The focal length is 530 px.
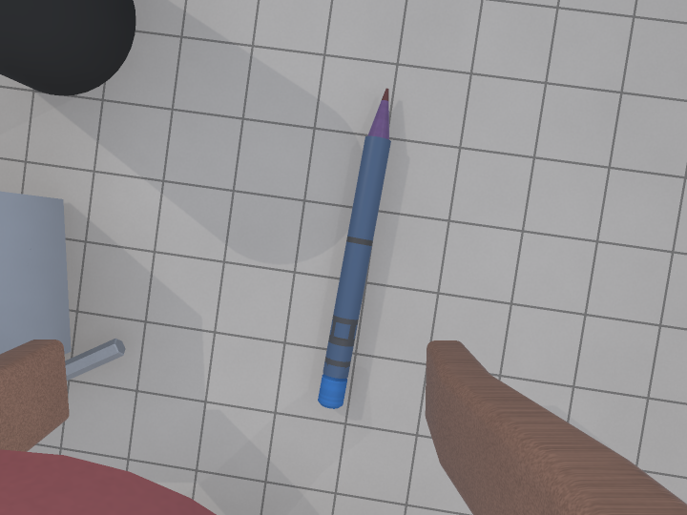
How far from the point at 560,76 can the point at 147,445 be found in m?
0.176

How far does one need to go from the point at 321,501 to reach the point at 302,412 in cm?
3.0

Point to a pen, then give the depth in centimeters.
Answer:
[356,259], 16.0 centimeters

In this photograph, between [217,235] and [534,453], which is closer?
[534,453]

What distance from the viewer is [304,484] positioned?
17.1cm

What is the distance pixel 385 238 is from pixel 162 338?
79 millimetres

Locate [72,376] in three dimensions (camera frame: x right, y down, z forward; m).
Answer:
(-0.087, 0.038, 0.170)

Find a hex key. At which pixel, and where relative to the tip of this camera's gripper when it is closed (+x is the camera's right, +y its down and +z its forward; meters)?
(93, 358), offset (-0.053, -0.001, 0.029)

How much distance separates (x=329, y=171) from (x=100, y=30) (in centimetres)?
7.7

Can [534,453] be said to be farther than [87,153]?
No

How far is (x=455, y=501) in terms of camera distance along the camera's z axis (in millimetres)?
169

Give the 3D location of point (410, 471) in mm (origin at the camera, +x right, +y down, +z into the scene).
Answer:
(22, 69, 169)

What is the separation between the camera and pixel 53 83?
158mm

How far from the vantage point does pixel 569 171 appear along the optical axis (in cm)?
16.3

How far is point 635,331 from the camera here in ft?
0.539

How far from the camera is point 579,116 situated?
16.3 centimetres

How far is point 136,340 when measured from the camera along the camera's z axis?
0.565ft

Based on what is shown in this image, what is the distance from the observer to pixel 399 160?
0.166m
